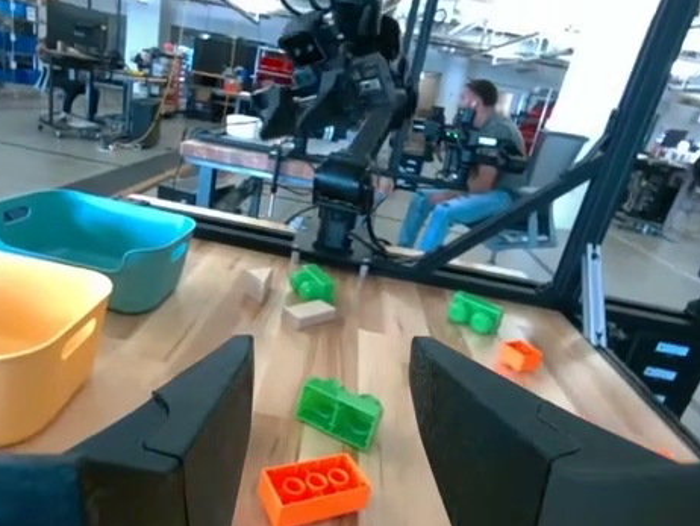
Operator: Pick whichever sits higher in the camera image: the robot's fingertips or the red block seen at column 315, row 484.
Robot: The robot's fingertips.
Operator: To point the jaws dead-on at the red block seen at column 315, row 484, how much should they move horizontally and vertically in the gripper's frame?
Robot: Right by 0.002 metres and down by 0.178 metres.
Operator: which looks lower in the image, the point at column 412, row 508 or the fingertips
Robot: The point at column 412, row 508.
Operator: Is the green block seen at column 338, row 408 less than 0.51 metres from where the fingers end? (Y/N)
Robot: Y.
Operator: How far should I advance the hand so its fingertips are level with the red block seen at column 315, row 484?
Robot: Around 0.154 metres.
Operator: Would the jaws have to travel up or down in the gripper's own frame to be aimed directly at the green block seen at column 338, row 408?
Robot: Down.
